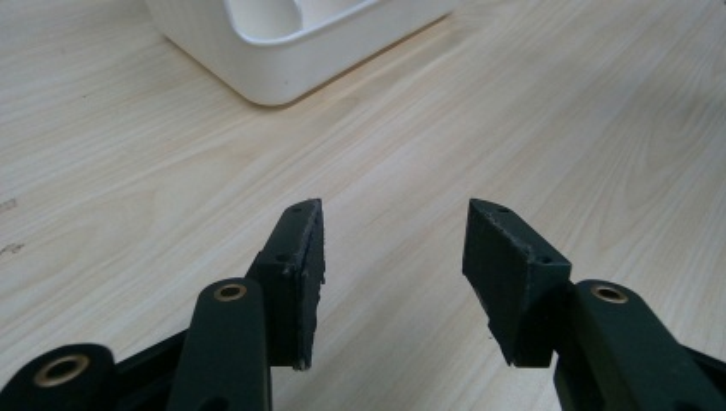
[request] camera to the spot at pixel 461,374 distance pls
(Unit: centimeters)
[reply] Around 15.2 cm.
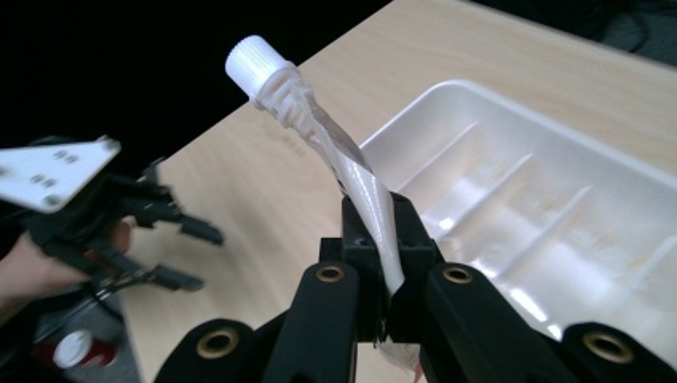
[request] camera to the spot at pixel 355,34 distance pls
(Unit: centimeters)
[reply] Around 54.0 cm.
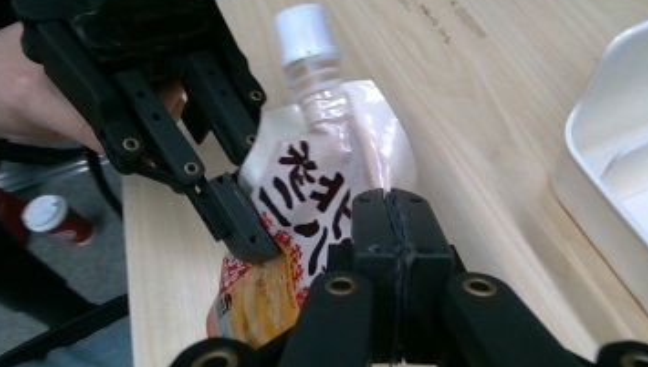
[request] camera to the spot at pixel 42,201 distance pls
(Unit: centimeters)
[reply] Around 96.5 cm.
